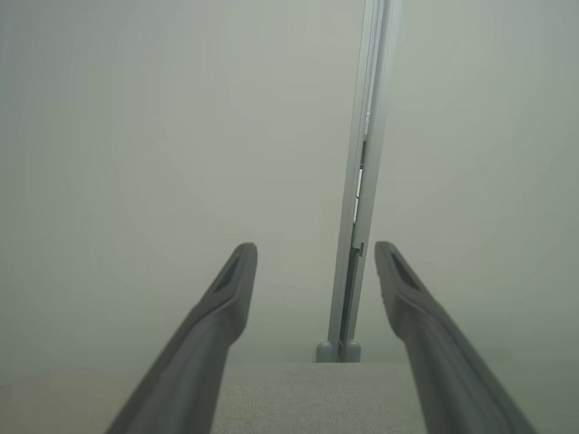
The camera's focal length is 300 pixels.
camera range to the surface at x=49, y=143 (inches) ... 26
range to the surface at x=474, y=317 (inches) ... 29
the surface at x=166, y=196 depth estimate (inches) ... 27
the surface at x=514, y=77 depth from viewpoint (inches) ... 25
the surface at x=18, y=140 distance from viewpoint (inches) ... 26
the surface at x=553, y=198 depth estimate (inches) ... 26
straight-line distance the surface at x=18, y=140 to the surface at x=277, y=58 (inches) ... 22
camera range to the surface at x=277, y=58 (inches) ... 25
